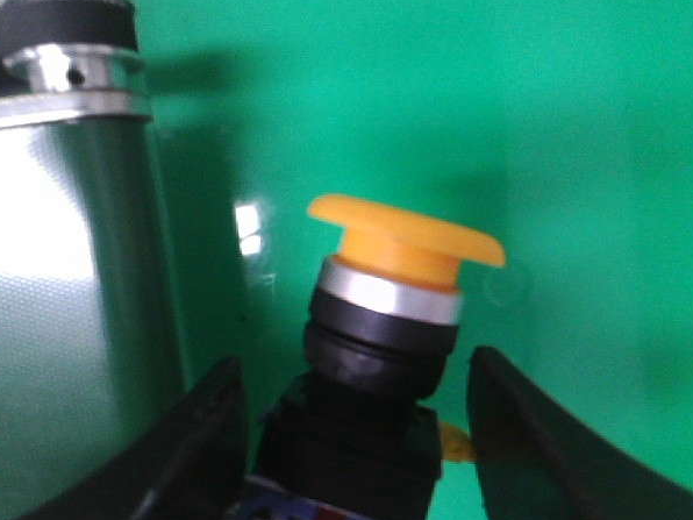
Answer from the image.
depth from camera for the shiny metal cylinder at (64, 266)
Use centimetres.
Answer: 12.0 cm
Need the farther of the green belt at (566, 115) and the button at (404, 237) from the camera.
Answer: the green belt
Tell me which of the spot at (626, 270) and the spot at (98, 222) sits nearer to the lens.
Answer: the spot at (98, 222)
Tell me how far into the scene the spot at (338, 355) sits, measured from the camera. Use centimetres.
Answer: 10.5 cm
